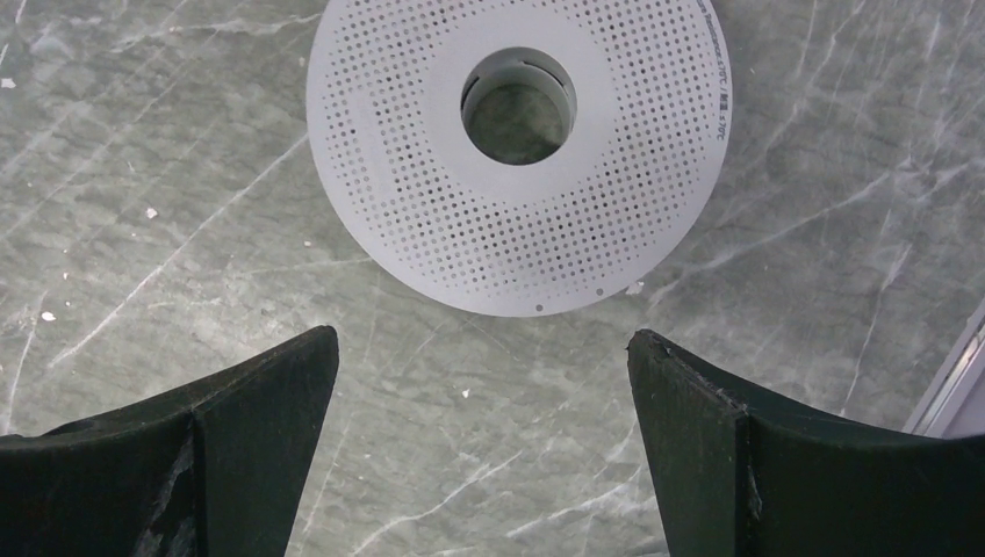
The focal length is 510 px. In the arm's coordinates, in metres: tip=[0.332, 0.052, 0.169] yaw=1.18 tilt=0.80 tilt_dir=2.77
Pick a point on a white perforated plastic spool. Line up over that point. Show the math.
White perforated plastic spool: at (515, 240)
Going straight down, the gripper lands at: (494, 301)
Gap right in the image ≈ 0.010 m
Gap up in the image ≈ 0.029 m
Image right, in the arm's axes = (cos(yaw), sin(yaw)) = (cos(1.18), sin(1.18)) = (0.381, 0.925)
Image up, in the arm's axes = (-sin(yaw), cos(yaw)) = (-0.925, 0.381)
Move = gap right × image right + gap up × image up = 0.010 × (0.381, 0.925) + 0.029 × (-0.925, 0.381) = (-0.023, 0.020) m
New position = tip + move = (0.332, 0.052) + (-0.023, 0.020) = (0.309, 0.072) m
Length of the move = √((-0.023)² + 0.020²) = 0.030 m
Lined up to begin with (within 0.02 m)? 0.030 ≥ 0.02, so no
